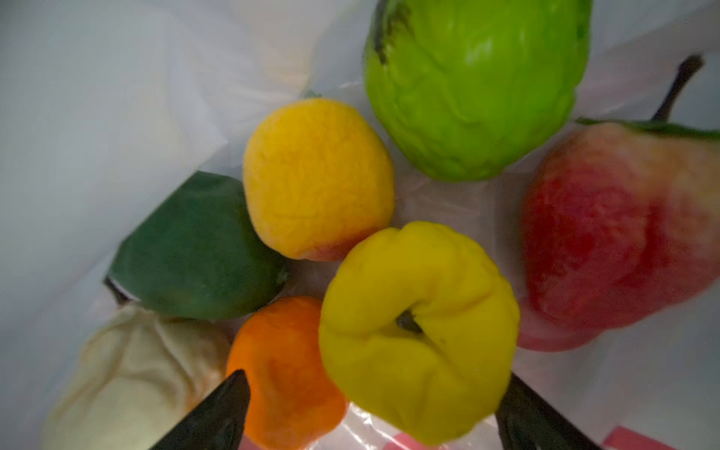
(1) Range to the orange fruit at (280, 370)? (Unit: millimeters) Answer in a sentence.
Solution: The depth is 100 millimeters.
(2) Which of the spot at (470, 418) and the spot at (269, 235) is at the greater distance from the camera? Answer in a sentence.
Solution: That would be the spot at (269, 235).
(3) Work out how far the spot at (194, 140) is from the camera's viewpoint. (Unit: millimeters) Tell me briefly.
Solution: Somewhere near 168 millimeters.
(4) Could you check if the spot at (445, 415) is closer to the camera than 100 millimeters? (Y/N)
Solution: Y
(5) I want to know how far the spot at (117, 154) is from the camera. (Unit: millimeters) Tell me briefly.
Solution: Looks like 184 millimeters.
